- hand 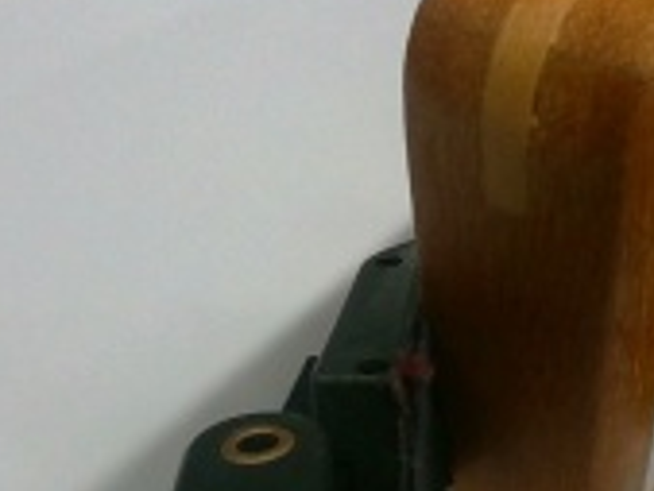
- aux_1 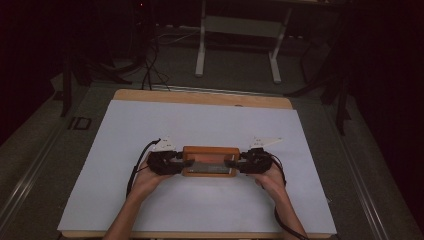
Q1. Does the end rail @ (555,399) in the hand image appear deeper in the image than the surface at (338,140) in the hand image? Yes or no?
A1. No

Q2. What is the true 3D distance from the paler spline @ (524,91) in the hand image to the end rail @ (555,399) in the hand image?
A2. 2.9 cm

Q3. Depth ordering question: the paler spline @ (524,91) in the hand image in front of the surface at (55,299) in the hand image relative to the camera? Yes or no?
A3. Yes

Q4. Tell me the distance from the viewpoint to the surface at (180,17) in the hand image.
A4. 25.2 cm

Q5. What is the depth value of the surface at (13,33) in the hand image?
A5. 24.2 cm

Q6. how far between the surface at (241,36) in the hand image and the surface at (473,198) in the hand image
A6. 18.9 cm

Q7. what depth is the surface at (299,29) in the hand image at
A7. 25.3 cm

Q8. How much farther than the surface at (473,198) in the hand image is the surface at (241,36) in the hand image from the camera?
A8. 17.7 cm

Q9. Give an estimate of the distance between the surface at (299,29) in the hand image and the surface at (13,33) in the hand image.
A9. 7.4 cm

